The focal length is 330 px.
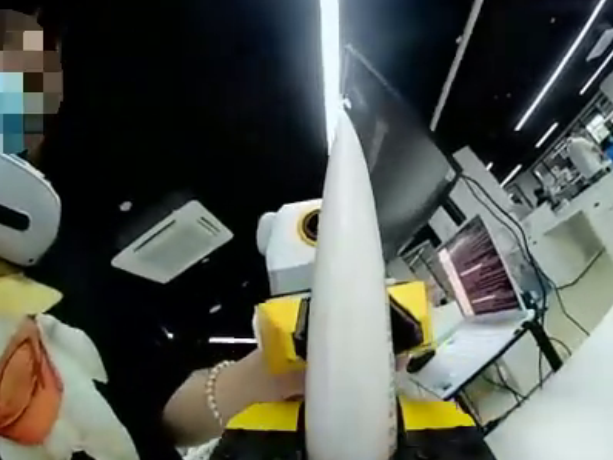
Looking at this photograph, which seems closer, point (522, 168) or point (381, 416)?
point (381, 416)

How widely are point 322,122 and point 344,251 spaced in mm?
2838

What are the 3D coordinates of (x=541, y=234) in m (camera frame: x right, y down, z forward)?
(2.597, 0.005, 2.949)

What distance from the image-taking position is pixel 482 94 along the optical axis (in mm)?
3740

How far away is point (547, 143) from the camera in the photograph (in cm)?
471.2

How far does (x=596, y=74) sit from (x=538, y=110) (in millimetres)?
1777

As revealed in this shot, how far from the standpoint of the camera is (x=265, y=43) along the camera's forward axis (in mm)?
1859

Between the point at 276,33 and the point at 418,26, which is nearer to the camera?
the point at 276,33

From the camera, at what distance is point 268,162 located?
2.878 metres

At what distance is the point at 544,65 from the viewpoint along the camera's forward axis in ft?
11.502

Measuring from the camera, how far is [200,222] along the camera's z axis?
2858mm

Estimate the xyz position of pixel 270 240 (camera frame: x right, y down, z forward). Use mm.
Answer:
(-25, 7, 224)

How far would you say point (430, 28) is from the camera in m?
2.377

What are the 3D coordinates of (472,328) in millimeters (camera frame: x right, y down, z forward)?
(438, 262, 760)

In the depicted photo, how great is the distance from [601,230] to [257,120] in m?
3.103

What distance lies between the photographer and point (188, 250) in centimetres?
305.6

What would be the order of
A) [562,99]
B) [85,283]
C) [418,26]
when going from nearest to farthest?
[418,26], [85,283], [562,99]

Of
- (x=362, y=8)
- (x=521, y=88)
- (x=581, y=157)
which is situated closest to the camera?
(x=362, y=8)

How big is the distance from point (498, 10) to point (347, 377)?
3.838 m

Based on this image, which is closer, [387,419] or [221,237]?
[387,419]

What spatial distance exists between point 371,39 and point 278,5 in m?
1.006

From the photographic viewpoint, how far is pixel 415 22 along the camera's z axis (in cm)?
227.4

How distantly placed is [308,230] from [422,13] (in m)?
2.871
